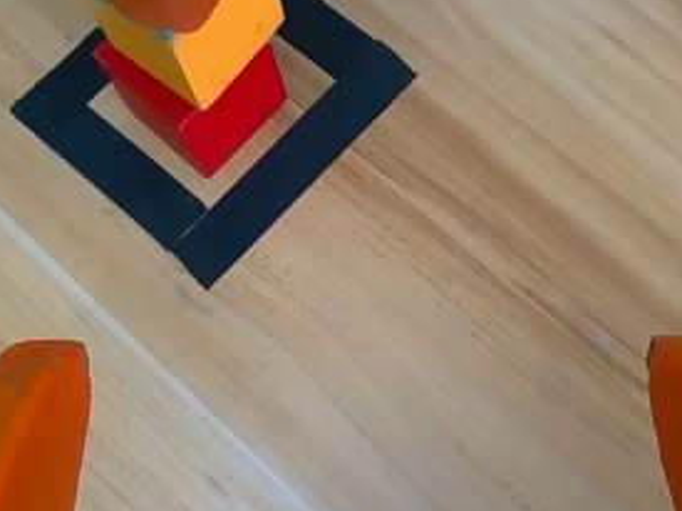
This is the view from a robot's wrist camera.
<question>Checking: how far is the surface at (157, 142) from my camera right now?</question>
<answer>About 339 millimeters</answer>
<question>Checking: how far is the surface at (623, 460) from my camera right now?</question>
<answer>About 291 millimeters</answer>
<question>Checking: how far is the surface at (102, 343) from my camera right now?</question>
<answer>About 319 millimeters</answer>
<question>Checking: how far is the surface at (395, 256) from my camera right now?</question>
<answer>About 318 millimeters</answer>
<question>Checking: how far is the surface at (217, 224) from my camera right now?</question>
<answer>About 327 millimeters</answer>
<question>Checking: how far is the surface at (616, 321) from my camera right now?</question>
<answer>About 304 millimeters</answer>
